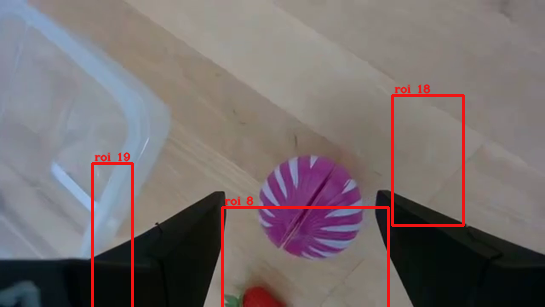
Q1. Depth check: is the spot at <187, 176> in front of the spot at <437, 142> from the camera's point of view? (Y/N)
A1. N.

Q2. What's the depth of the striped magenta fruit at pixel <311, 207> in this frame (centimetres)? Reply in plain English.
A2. From the lens, the striped magenta fruit at pixel <311, 207> is about 13.1 centimeters away.

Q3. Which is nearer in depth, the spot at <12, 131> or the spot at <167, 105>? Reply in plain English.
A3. Comparing the spot at <12, 131> and the spot at <167, 105>, the smaller distance from the camera belongs to the spot at <167, 105>.

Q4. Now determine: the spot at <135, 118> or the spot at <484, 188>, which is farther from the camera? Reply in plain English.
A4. Given the spot at <135, 118> and the spot at <484, 188>, the farther one from the lens is the spot at <135, 118>.

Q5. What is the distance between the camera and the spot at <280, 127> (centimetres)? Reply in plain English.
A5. From the viewpoint of this photo, the spot at <280, 127> is 17.0 centimeters away.

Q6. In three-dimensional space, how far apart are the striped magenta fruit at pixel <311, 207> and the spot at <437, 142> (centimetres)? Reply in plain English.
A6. Between the striped magenta fruit at pixel <311, 207> and the spot at <437, 142>, the distance is 7.6 centimeters.

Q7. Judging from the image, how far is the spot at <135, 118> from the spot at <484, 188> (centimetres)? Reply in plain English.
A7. The segment joining the spot at <135, 118> and the spot at <484, 188> has a length of 22.4 centimeters.

